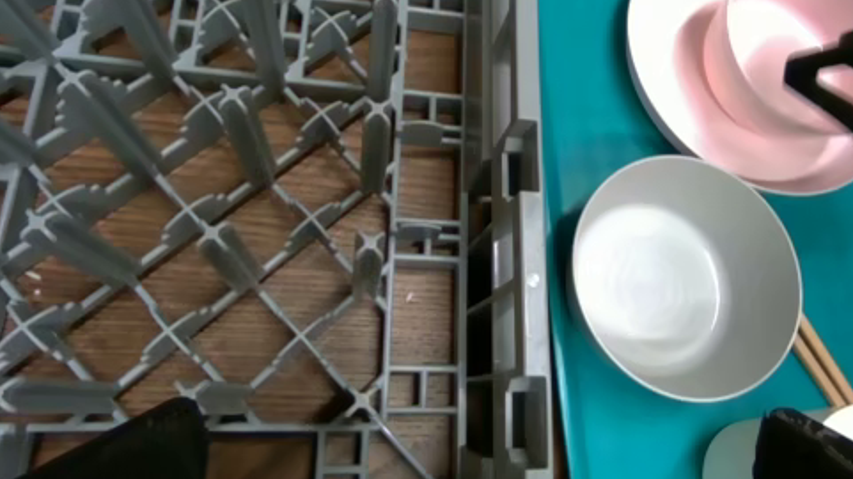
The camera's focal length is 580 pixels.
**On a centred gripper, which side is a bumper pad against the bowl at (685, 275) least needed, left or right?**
Left.

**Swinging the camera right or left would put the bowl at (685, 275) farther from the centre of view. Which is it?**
Left.

